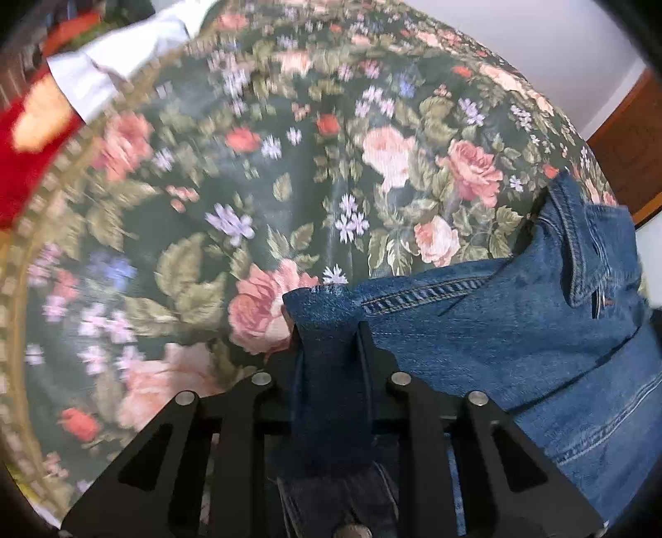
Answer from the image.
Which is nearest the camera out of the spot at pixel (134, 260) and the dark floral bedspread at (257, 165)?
The spot at pixel (134, 260)
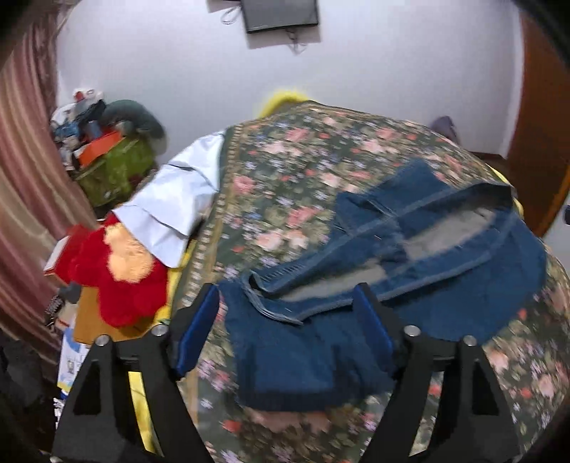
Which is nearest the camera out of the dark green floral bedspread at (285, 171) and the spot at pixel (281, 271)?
The spot at pixel (281, 271)
